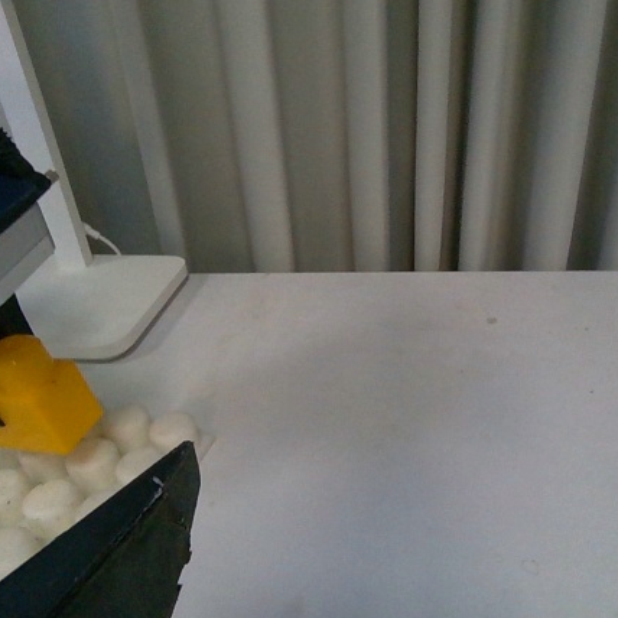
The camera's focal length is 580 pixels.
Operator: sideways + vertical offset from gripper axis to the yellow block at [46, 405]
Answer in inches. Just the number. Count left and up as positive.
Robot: +6.3, -3.6
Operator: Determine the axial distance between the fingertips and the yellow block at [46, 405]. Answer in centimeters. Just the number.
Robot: 13.3
